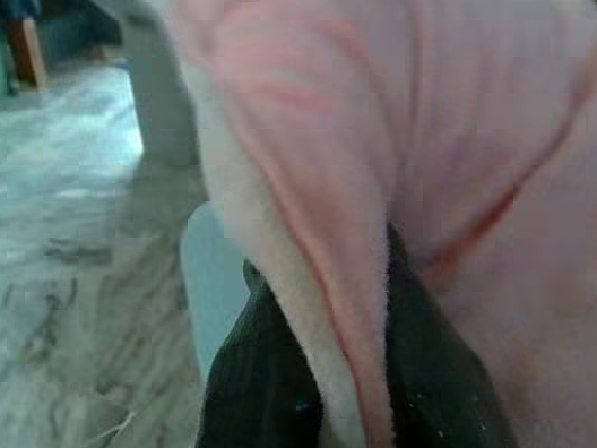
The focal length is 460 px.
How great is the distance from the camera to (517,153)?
0.333ft

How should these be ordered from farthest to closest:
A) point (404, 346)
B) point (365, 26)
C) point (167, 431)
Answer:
point (167, 431) > point (365, 26) > point (404, 346)

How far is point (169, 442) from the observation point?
2.884ft

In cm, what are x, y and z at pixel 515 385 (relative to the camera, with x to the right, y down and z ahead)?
(3.6, 2.7, 7.7)

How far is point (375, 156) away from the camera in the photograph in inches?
3.03

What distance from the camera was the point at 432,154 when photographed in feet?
0.313

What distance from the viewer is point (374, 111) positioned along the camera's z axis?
0.080m

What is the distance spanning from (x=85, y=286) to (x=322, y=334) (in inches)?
49.63

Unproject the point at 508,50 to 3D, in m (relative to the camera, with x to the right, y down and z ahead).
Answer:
(0.048, -0.040, 0.105)

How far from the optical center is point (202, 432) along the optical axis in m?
0.054

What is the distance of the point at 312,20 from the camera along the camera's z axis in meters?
0.079

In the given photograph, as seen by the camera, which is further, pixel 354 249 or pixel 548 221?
pixel 548 221

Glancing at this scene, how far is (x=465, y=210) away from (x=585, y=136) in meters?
0.035

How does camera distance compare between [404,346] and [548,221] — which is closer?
[404,346]

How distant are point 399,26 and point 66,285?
4.142 feet

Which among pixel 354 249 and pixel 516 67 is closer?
pixel 354 249

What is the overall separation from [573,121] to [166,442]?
0.943m

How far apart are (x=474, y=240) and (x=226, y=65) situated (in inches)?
2.37

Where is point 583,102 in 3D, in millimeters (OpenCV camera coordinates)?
(67, -29, 108)

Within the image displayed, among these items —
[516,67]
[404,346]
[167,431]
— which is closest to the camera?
[404,346]

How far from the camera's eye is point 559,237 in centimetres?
9.4

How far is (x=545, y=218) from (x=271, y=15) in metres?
0.069

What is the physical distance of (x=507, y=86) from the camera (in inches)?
4.07
